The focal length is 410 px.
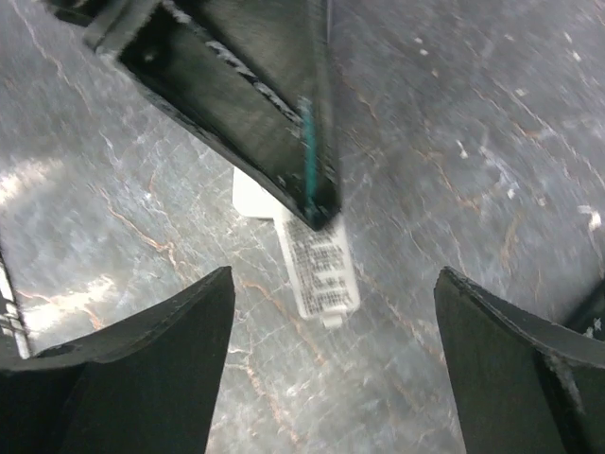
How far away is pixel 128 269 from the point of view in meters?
0.26

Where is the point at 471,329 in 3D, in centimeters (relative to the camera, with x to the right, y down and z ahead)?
(4.5, 2.8, 10.6)

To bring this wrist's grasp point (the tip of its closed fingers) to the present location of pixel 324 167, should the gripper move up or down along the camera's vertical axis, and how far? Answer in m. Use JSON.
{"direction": "up", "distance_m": 0.036}

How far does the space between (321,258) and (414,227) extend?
0.09 metres

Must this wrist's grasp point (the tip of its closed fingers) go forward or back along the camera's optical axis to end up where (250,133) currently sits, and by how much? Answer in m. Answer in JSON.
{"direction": "back", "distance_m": 0.023}

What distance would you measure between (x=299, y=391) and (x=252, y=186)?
114 millimetres

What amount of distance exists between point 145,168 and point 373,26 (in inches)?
6.26

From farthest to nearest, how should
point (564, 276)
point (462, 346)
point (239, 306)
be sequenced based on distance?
point (239, 306) > point (564, 276) > point (462, 346)

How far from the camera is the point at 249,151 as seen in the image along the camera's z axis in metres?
0.13

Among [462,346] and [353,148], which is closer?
[462,346]

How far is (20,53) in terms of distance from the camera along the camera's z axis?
28.9cm

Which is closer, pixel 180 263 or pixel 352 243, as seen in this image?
pixel 352 243

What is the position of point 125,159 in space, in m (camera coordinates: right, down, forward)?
(-0.109, -0.042, 0.263)

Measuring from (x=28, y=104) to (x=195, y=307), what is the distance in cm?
25.3

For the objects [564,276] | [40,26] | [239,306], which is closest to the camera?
[564,276]

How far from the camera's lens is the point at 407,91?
21.8cm

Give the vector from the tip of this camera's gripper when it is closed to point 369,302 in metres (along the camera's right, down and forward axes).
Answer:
(0.024, 0.023, 0.068)

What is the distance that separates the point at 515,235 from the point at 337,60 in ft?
0.45

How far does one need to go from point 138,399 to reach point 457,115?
0.641 feet

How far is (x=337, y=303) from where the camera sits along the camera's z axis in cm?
14.9

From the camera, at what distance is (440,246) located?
209mm

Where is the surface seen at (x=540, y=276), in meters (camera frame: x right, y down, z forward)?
(0.120, 0.025, 0.195)

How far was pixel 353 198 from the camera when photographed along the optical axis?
0.22m

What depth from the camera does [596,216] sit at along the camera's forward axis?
0.19 meters

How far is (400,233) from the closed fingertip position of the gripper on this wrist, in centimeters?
7.9

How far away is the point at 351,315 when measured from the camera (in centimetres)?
21.9

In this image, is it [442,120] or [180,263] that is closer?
[442,120]
